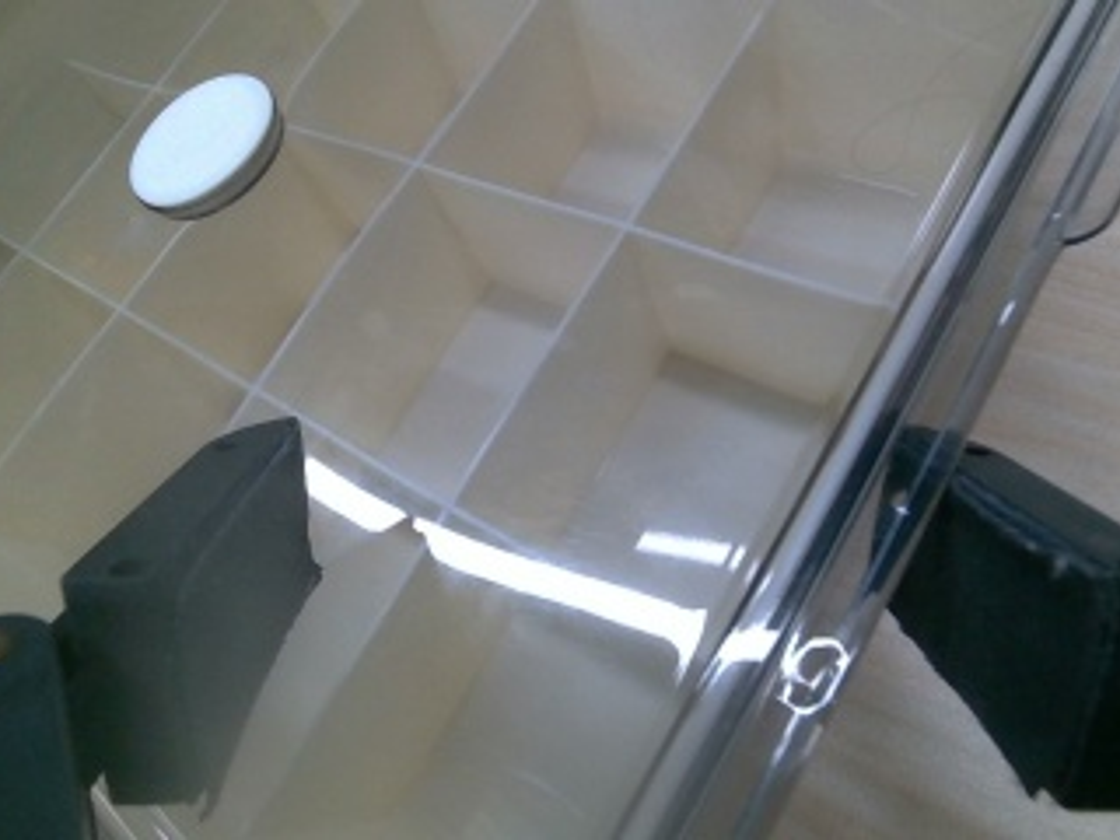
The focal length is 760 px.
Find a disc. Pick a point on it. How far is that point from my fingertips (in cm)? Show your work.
Where the fingertips would meet: pixel (583, 463), depth ≈ 11.2 cm
Disc: pixel (204, 141), depth ≈ 15.3 cm
Forward = object depth - fingertip depth = 15.3 - 11.2 = 4.1 cm
Right of the fingertips ≈ -7.3 cm
Down from the fingertips ≈ -6.3 cm
Distance = √(forward² + right² + down²) = √(4.1² + (-7.3)² + (-6.3)²) = 10.5 cm
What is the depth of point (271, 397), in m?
0.164
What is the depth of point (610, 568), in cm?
16.8
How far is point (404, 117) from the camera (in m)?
0.228
